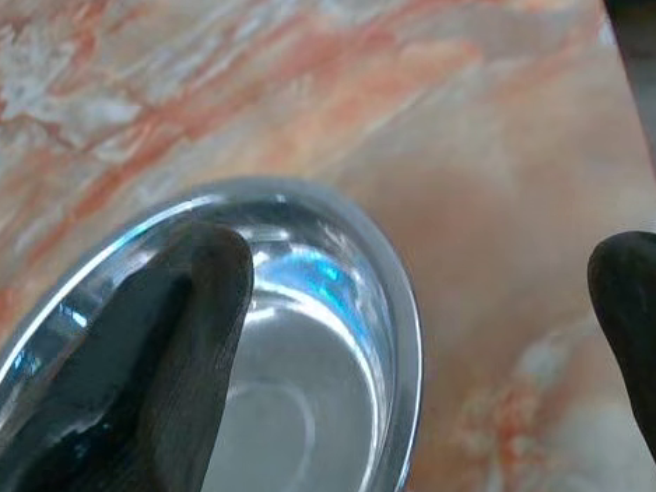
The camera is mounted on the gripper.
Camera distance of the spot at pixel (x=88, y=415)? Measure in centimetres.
5.7 centimetres.

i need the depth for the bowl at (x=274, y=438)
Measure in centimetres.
That's 17.6 centimetres.

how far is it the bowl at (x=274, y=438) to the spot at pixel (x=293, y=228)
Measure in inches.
~2.6 inches

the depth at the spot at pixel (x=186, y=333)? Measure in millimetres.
The camera is 71 millimetres from the spot at pixel (x=186, y=333).

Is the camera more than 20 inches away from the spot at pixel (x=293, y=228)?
nope

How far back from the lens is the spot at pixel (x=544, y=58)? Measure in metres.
It's 0.220 metres away.

